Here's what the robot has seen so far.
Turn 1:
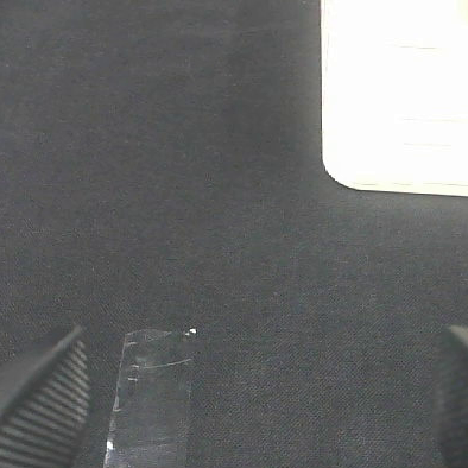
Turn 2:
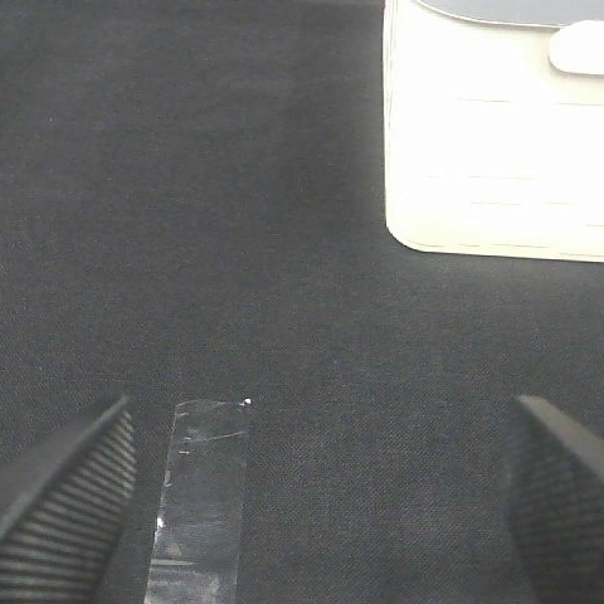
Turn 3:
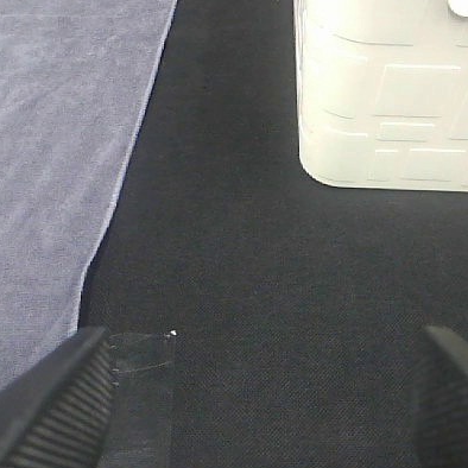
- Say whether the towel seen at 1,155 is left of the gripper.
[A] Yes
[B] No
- A
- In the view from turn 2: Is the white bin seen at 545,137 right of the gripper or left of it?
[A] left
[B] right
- B
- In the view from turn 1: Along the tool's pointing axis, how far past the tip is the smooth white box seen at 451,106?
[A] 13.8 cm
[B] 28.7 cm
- B
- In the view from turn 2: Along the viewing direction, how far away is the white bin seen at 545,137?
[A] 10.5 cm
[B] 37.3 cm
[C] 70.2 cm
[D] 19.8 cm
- B
